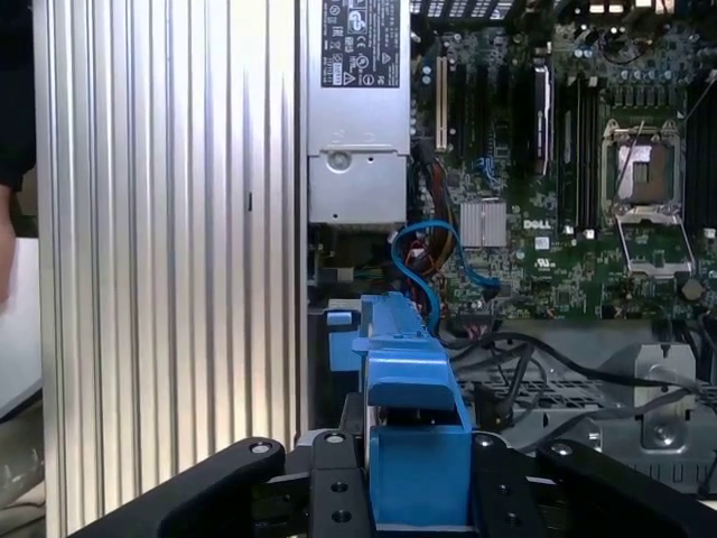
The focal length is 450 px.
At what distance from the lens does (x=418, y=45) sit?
409mm

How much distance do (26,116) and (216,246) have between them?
0.298 metres

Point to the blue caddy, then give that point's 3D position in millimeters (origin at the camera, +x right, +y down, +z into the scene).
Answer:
(409, 405), at (12, 31, 106)

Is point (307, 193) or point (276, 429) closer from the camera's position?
point (307, 193)

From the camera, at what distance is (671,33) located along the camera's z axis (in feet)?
1.389

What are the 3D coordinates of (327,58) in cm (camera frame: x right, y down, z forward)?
(-1.9, -13.7, 27.9)

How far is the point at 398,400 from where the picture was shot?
0.106 m

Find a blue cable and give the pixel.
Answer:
[400,254]

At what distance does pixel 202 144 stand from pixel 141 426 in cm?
28.8

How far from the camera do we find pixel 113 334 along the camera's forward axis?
44.0 centimetres

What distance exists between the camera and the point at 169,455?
17.43 inches

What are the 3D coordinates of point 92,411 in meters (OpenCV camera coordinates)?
(-0.266, 0.137, 0.439)

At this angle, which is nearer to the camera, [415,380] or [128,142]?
[415,380]

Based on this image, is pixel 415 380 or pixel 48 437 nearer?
pixel 415 380

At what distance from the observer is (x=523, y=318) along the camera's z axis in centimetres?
43.6

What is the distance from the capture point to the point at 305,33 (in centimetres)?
27.9

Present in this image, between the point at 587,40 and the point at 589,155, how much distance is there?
0.355ft

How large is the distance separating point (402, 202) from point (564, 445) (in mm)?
192

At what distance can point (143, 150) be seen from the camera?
0.432 metres
